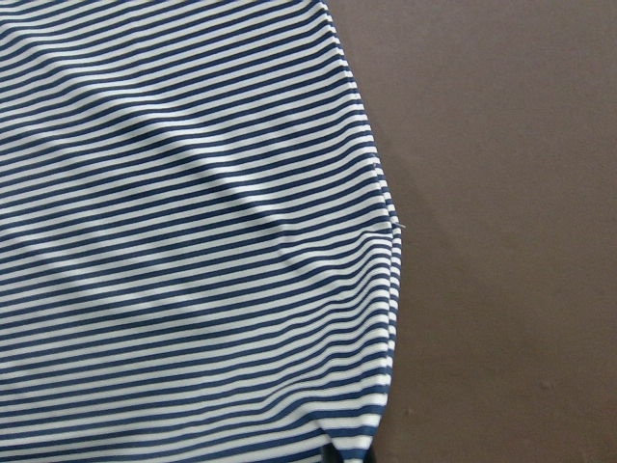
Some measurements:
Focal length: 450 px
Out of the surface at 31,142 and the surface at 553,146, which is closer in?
the surface at 553,146

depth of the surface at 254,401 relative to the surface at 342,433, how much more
approximately 2.8 centimeters

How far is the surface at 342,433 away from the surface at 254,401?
approximately 4.9 centimeters

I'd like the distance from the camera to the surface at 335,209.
approximately 23.1 centimeters

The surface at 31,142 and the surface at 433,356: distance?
approximately 25.3 centimeters

